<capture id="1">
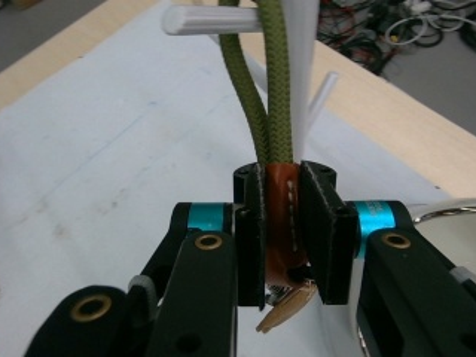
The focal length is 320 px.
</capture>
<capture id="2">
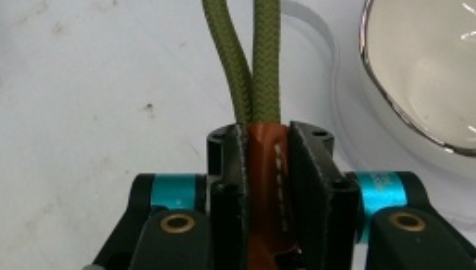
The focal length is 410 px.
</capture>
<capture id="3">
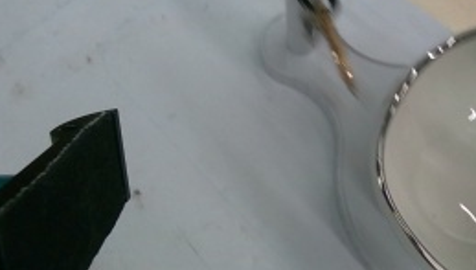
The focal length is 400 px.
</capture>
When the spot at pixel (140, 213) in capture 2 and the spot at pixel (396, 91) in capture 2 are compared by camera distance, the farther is the spot at pixel (396, 91) in capture 2.
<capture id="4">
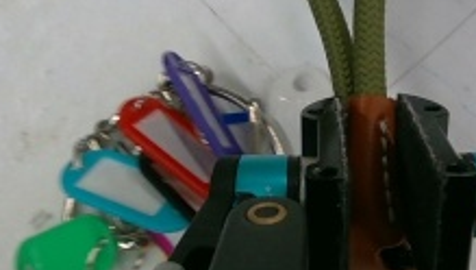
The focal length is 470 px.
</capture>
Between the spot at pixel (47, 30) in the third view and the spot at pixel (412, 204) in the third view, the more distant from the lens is the spot at pixel (47, 30) in the third view.
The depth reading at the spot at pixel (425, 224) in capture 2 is 0.07 m.
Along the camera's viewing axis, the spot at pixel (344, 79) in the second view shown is 0.26 m out.
